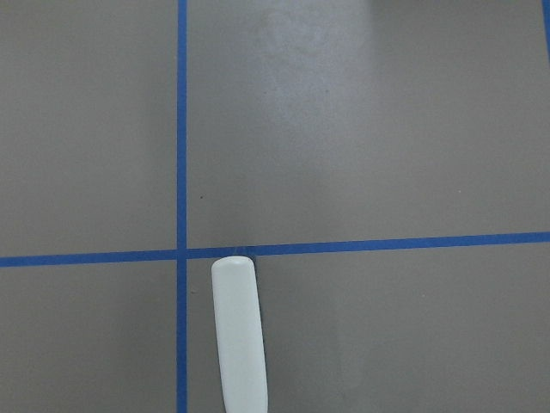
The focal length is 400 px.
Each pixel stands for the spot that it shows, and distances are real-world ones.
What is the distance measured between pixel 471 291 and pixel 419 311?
5.5cm

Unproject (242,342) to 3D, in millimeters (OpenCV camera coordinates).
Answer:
(-28, 116, 339)

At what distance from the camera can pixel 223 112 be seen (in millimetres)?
421

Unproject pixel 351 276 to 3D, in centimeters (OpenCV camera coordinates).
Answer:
(7.5, 7.1, 39.5)

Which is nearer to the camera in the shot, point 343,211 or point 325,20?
point 343,211

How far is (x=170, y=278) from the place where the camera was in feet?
1.31

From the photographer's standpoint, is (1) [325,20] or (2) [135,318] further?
(1) [325,20]

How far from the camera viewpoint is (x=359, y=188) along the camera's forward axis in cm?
40.6

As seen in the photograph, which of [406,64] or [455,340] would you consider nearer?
[455,340]

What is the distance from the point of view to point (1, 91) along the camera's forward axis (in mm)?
429

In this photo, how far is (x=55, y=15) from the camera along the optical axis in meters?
0.44

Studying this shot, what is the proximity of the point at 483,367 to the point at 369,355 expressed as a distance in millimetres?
110

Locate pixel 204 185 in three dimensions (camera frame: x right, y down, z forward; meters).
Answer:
(-0.074, -0.020, 0.411)

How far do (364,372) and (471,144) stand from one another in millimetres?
254

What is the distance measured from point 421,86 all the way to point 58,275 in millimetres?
422

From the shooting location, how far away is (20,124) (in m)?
0.42

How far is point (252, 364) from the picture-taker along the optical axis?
1.104 feet

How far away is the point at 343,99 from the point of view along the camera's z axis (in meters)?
0.42

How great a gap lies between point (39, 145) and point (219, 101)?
0.20 metres

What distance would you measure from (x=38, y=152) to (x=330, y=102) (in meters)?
0.31

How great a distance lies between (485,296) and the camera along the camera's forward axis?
39.1 cm
